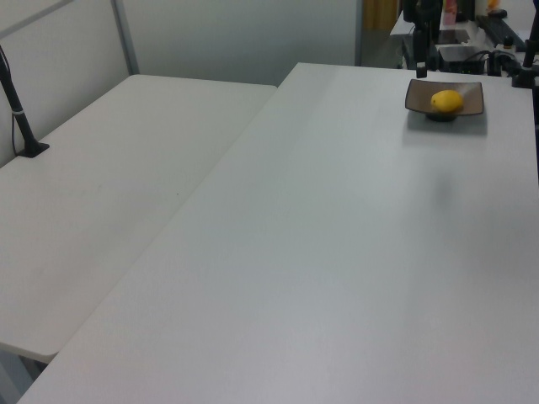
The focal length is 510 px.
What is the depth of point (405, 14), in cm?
108.1
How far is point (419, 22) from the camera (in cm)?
106.4
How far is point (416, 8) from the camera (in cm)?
105.4
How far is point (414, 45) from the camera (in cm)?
105.9
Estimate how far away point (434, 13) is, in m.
1.06
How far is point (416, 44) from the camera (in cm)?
105.7
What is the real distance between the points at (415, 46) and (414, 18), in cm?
6.0
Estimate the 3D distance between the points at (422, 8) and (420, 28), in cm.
3.8
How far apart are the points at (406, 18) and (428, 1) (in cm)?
5.6
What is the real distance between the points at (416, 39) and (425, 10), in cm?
6.2
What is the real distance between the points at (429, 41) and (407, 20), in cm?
6.4
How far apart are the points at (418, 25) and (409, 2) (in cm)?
5.0
